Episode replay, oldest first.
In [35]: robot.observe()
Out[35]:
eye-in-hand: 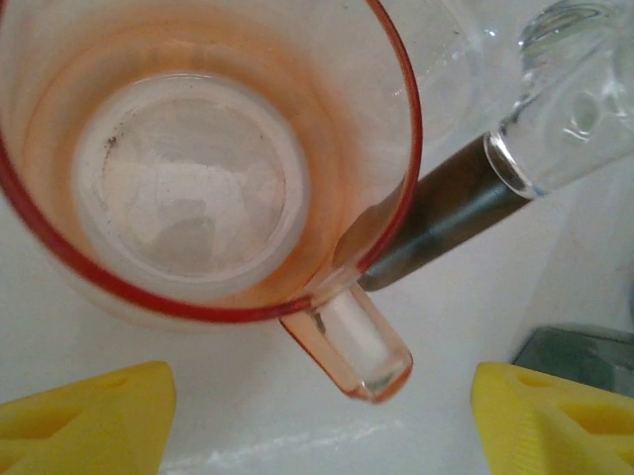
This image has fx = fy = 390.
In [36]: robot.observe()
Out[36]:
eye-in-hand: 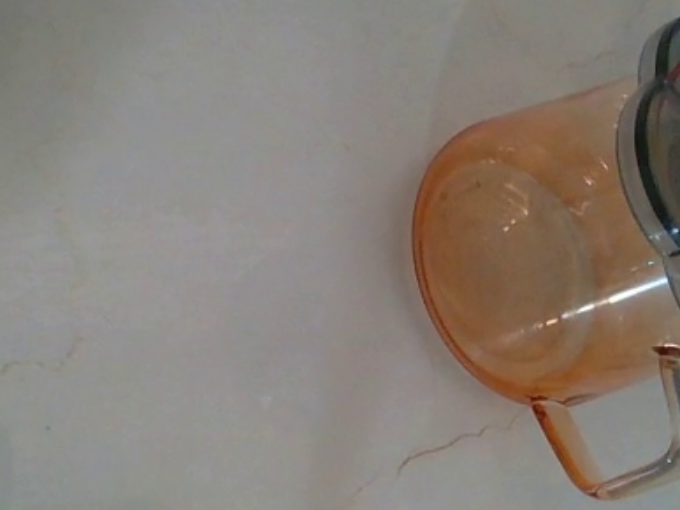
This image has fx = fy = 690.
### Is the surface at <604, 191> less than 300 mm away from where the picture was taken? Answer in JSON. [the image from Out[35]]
{"result": true}

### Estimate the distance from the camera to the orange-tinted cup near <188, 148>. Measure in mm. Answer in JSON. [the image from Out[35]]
{"result_mm": 145}

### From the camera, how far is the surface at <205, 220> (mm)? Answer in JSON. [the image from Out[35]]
{"result_mm": 146}

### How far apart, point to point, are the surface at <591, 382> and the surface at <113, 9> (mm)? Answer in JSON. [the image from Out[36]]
{"result_mm": 182}

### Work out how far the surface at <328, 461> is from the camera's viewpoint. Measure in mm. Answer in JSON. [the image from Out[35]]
{"result_mm": 160}

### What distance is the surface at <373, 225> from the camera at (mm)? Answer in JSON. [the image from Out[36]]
{"result_mm": 235}

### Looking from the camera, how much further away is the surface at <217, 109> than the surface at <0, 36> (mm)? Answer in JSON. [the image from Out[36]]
{"result_mm": 28}

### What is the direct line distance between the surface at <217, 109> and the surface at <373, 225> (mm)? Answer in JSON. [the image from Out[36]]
{"result_mm": 63}

